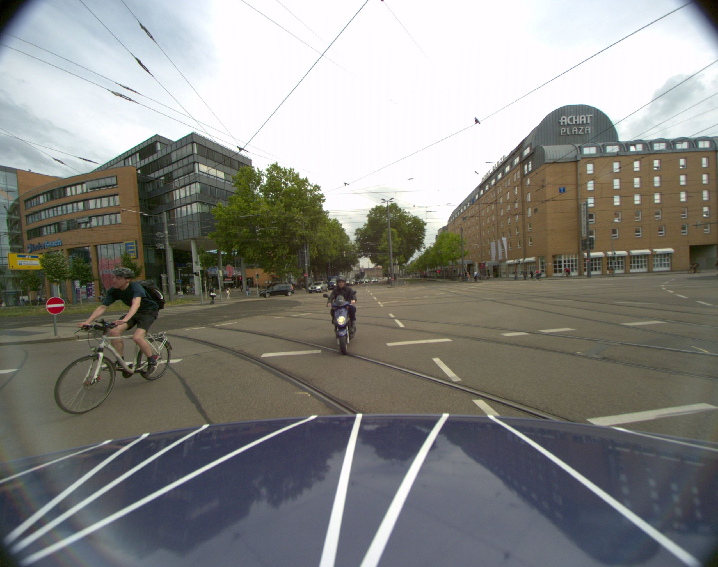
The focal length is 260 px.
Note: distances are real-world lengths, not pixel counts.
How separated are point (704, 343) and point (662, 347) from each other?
3.26 ft

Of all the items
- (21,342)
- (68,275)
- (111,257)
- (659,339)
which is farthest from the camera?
(111,257)

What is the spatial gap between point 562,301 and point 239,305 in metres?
22.4

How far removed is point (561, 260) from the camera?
1718 inches

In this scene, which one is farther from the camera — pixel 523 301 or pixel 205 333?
pixel 523 301

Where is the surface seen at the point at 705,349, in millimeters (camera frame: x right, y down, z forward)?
(6916, 1330, 5084)

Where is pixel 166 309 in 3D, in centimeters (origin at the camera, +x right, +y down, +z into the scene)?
(-1649, 222, 2182)

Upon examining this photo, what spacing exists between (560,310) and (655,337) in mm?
4851

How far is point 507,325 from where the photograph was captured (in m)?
8.48

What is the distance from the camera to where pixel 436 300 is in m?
17.3

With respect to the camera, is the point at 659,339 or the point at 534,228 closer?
the point at 659,339

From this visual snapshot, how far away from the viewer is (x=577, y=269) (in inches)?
1721

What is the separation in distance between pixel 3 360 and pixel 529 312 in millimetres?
17147

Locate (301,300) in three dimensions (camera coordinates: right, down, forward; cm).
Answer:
(-530, 153, 2334)

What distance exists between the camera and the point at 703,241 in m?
43.4

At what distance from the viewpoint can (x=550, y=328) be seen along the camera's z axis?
25.0ft

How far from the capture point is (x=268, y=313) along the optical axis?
14.6m

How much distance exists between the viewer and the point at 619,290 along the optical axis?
17582 millimetres

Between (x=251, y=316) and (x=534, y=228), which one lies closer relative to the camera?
(x=251, y=316)

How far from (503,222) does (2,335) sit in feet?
233

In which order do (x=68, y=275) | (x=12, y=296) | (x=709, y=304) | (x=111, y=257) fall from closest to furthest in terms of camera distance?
(x=709, y=304)
(x=68, y=275)
(x=111, y=257)
(x=12, y=296)

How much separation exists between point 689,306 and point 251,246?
40570 mm

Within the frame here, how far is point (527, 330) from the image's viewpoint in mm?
7402
